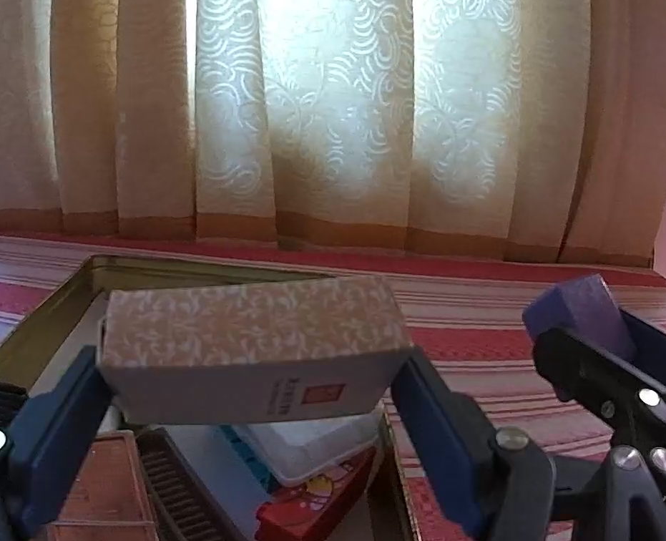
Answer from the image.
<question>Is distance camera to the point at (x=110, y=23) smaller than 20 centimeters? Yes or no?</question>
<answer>no</answer>
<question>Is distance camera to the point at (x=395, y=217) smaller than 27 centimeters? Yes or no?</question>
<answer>no</answer>
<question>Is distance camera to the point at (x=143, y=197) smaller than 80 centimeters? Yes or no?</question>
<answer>yes</answer>
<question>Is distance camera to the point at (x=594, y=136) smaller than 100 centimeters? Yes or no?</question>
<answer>yes</answer>
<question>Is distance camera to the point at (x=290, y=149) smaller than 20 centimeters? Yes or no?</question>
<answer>no</answer>
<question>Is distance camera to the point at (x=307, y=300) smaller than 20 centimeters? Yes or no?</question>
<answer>yes</answer>
